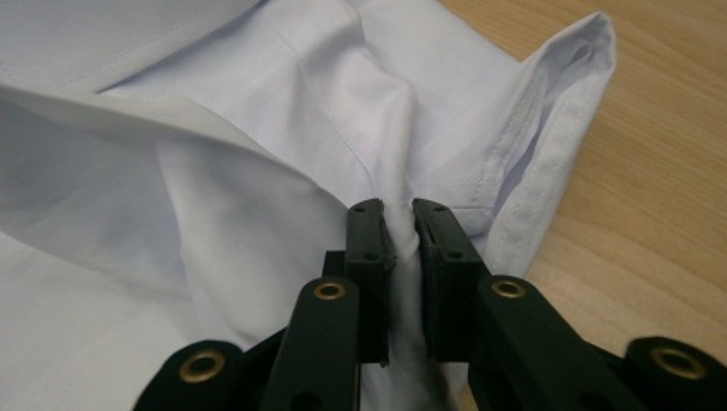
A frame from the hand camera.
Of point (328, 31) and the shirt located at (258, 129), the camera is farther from point (328, 31).
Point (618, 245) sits 11.9 centimetres from the camera.
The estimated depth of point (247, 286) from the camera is 9.0 centimetres.
